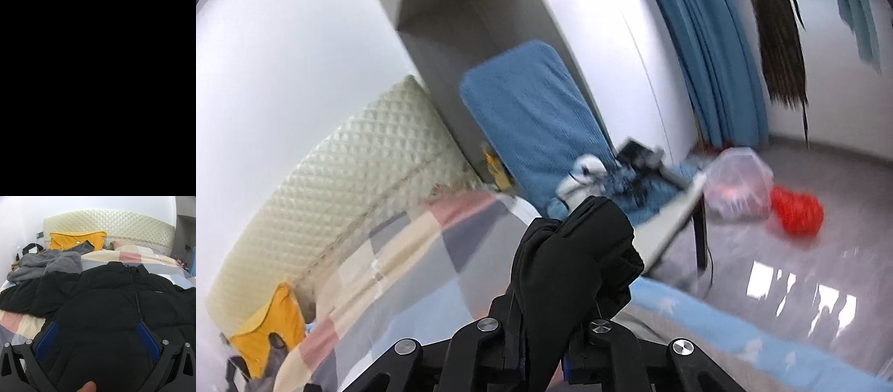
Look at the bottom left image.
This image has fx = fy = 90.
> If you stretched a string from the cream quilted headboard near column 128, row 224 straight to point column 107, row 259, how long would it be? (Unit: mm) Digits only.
645
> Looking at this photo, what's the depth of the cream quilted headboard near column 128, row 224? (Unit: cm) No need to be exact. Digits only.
79
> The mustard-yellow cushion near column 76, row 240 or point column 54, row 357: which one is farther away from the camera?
mustard-yellow cushion near column 76, row 240
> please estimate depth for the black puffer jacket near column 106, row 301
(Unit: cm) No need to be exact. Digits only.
28
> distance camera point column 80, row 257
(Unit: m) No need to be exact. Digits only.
0.58
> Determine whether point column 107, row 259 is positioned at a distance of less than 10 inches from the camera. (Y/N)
N
